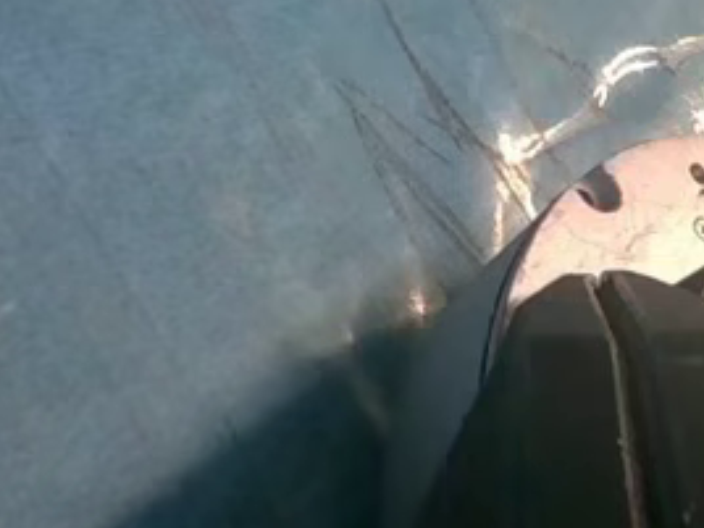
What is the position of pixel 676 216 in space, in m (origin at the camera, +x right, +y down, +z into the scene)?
(0.039, -0.006, 0.120)

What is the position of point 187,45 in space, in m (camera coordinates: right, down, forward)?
(-0.021, -0.029, 0.139)

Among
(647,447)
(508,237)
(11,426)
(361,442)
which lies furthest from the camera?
(508,237)

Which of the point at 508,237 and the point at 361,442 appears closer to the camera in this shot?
the point at 361,442

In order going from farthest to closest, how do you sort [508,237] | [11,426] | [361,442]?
[508,237]
[361,442]
[11,426]

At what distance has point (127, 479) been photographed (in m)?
0.106

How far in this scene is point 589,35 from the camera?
210 millimetres

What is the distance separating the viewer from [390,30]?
169 millimetres

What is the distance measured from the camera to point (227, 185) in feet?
0.435

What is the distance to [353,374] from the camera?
5.13 inches

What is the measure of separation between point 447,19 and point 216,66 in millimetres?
55

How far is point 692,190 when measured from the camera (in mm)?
123

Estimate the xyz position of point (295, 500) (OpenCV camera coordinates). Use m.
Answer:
(-0.006, 0.026, 0.117)

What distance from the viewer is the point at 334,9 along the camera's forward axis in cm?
16.2

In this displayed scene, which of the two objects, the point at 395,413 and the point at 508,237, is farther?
the point at 508,237

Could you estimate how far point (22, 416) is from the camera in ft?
0.338

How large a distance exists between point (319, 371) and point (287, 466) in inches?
0.54

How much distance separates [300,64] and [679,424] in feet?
0.317

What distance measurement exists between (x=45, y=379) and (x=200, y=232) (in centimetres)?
2.8

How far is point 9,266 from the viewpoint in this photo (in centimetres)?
11.0

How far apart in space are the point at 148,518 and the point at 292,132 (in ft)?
0.193
